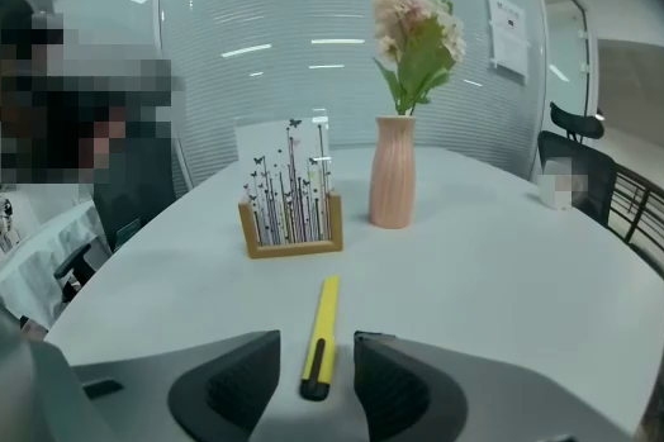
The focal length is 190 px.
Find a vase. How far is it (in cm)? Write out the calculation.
Position in the image: (390, 175)
Endpoints: (371, 172), (415, 172)
Span in pixels = 415 - 371 = 44 px
Actual span ≈ 4.9 cm
Depth = focal length * actual span / span in pixels = 190 * 4.9 / 44 = 21.2 cm
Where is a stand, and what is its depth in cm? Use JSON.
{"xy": [288, 219], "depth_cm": 19.9}
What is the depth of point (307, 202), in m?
0.194
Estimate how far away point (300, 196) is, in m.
0.192
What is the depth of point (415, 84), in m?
0.159
